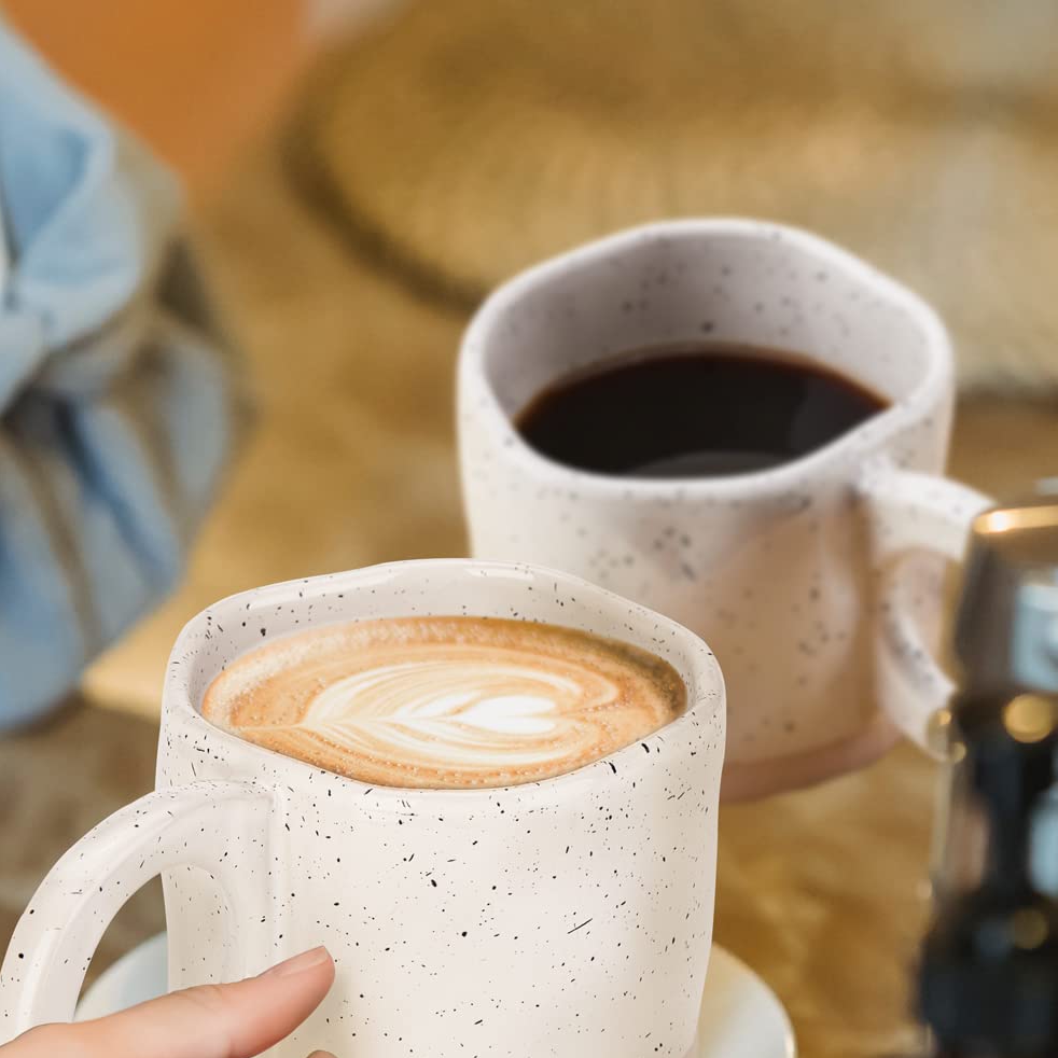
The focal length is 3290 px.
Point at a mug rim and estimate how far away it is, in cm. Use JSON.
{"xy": [379, 578], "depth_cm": 54.2}
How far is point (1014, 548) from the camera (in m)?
0.431
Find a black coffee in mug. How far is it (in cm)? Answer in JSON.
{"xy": [695, 414], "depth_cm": 62.7}
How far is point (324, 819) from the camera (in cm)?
47.9
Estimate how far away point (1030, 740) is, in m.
0.396
